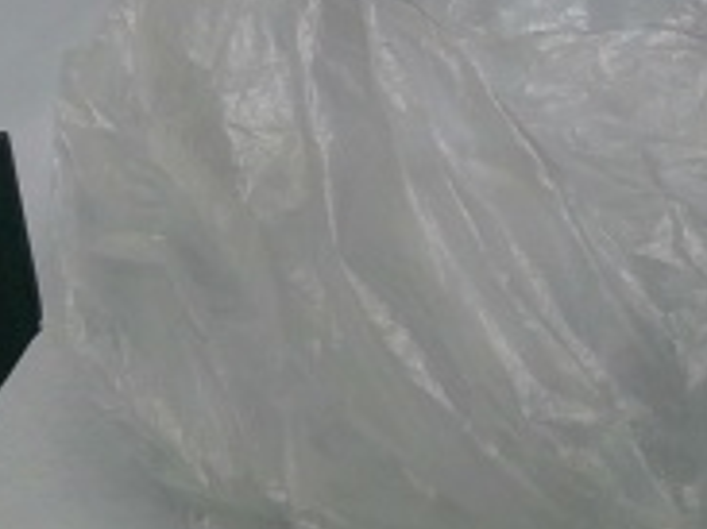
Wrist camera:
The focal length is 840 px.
Q: How far does the camera sit from the spot at pixel column 56, row 376? (in centimetres) Just the number.
A: 16.7
Q: need distance the spot at pixel column 268, row 503 to the spot at pixel column 56, row 376
(in centimetres) Just the number.
A: 5.0
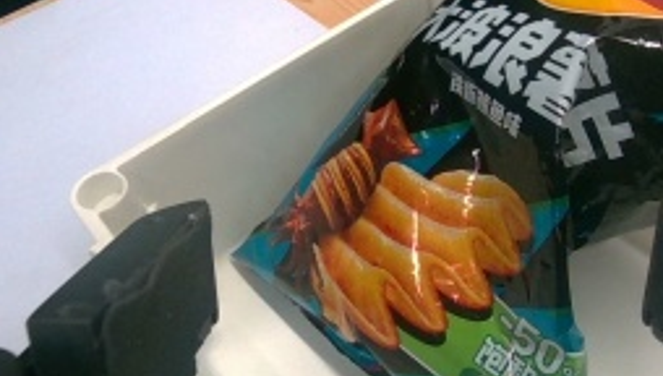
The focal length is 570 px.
Q: How far does the camera sit from the spot at pixel column 570, row 97? (in centimetres) Just the number.
A: 14.0
Q: need distance the spot at pixel column 405, row 238 to the white rectangular plastic tub at column 262, row 134
(in centimetres) Just the number.
A: 8.7
